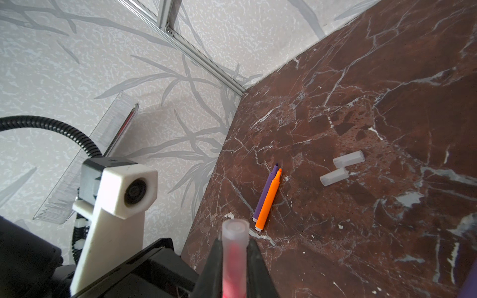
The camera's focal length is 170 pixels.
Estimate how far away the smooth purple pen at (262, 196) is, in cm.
33.7
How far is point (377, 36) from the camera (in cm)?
30.3
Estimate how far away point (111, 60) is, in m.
0.569
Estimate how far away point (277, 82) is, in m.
0.541
